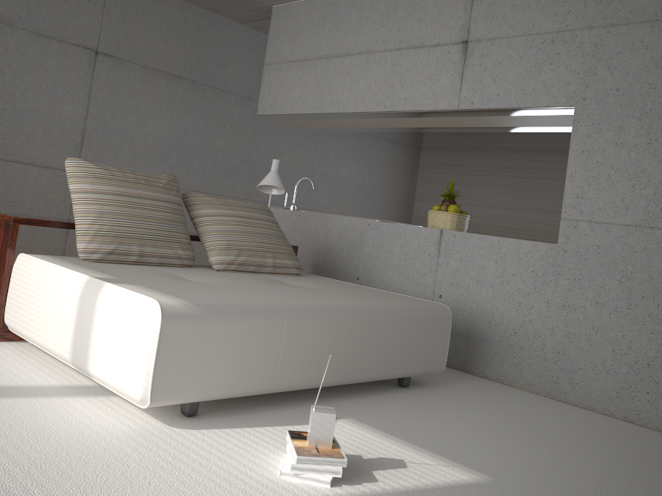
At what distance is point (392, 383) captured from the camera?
13.4 feet

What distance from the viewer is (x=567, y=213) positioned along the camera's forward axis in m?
4.31

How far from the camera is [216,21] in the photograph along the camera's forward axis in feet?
23.7

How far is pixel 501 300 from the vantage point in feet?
15.1

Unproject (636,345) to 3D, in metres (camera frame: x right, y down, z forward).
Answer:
(1.86, 0.59, 3.97)

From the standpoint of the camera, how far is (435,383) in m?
4.27

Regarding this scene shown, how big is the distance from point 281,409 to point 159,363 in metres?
0.80

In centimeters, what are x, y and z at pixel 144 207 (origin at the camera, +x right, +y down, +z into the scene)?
(-117, -25, 403)

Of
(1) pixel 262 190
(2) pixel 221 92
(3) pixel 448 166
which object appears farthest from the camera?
(3) pixel 448 166

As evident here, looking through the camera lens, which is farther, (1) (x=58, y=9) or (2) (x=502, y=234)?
(2) (x=502, y=234)

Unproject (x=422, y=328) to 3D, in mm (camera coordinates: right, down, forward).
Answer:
(550, 482, 3937)

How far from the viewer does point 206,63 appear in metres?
7.21

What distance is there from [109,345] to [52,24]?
14.3 feet

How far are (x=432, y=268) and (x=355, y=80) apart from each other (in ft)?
6.27

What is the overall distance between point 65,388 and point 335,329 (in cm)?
132

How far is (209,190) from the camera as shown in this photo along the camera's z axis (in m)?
7.48

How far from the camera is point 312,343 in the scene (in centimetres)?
328

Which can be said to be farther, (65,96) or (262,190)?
(65,96)

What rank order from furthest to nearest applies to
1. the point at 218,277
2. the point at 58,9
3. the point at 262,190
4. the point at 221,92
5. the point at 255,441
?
the point at 221,92 → the point at 58,9 → the point at 262,190 → the point at 218,277 → the point at 255,441

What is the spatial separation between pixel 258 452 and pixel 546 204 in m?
7.06

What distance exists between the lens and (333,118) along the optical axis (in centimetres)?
618

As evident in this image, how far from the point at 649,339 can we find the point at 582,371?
0.48 meters

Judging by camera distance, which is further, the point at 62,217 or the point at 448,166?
the point at 448,166
